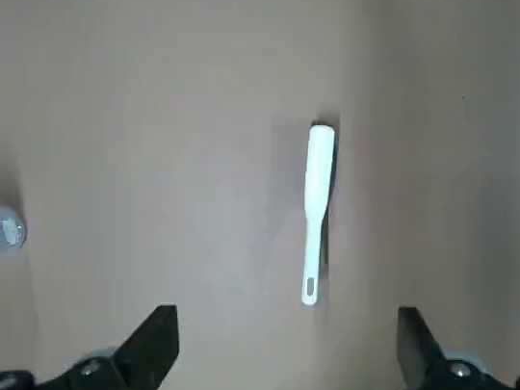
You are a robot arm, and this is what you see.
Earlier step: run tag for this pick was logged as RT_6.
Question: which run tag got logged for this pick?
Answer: The run tag logged was RT_6.

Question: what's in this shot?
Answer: A long white tool with a slot in its handle lies on a plain greyish surface, with two black gripper fingers at the bottom and part of a clear rounded object at the left edge.

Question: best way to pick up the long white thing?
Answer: grip across its narrow part

Question: Operator check: the brush at (318, 205) left or right of TCP?
Answer: right

Question: How far ahead of the fingertips, along the gripper's axis, is the brush at (318, 205), in cm? Just the number.
Answer: 42.6

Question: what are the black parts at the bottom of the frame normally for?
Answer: They're gripper fingers, used for grasping and holding objects.

